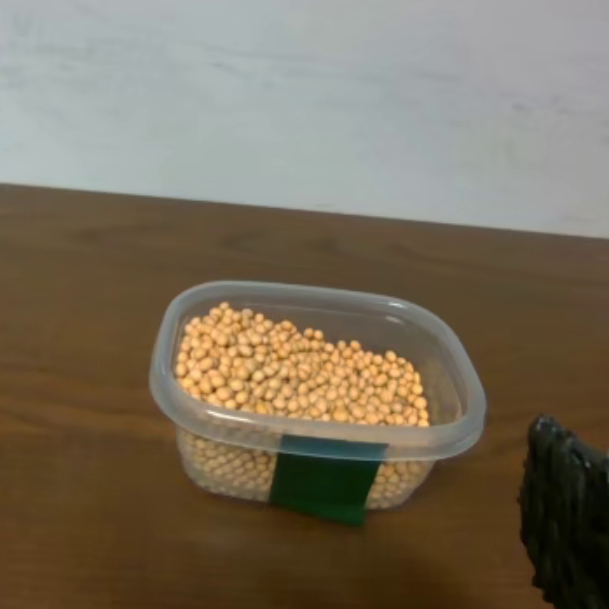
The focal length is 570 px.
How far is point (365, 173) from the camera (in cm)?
60.3
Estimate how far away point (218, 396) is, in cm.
26.3
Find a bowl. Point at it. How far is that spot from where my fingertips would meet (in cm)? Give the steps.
Where the fingertips would meet: at (225, 499), depth ≈ 9.5 cm
Bowl: at (234, 440), depth ≈ 24.1 cm
Forward = object depth − fingertip depth = 24.1 − 9.5 = 14.6 cm
Right of the fingertips ≈ 0.4 cm
Down from the fingertips ≈ 2.8 cm
Straight-line distance = √(forward² + right² + down²) = √(14.6² + 0.4² + 2.8²) = 14.9 cm
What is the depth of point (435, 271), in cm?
53.4
